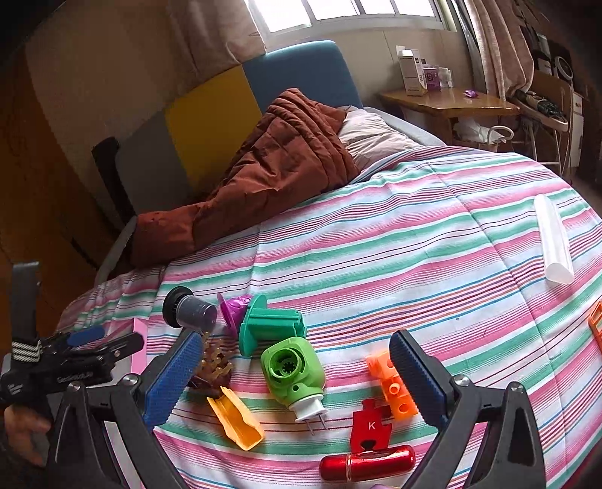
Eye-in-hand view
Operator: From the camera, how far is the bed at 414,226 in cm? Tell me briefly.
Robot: Approximately 27.6cm.
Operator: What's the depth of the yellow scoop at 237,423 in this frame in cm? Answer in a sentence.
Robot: I'd estimate 17.4cm.
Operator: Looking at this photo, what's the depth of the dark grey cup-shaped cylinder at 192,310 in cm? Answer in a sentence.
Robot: It's roughly 25.2cm from the lens.
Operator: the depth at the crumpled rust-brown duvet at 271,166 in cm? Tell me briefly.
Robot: About 40.2cm.
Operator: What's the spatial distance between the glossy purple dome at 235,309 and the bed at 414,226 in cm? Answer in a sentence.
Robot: My estimate is 24.5cm.
